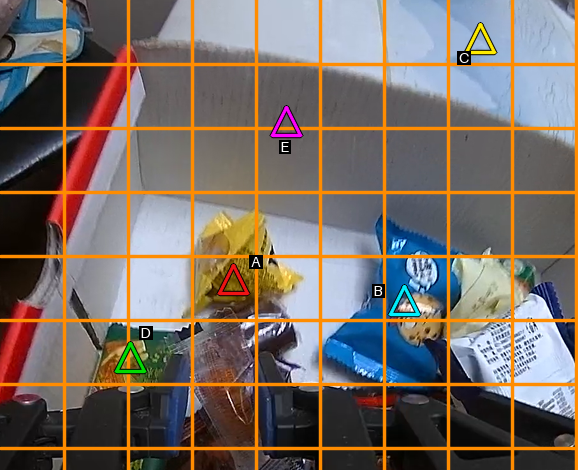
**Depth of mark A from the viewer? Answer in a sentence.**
From where the picture was taken, mark A is about 22.8 cm away.

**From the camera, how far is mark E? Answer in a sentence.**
From where the picture was taken, mark E is about 22.1 cm away.

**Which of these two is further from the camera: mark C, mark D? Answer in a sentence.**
Of mark C and mark D, the camera is farther from mark C.

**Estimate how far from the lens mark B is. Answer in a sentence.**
Mark B is at a depth of 22.9 cm.

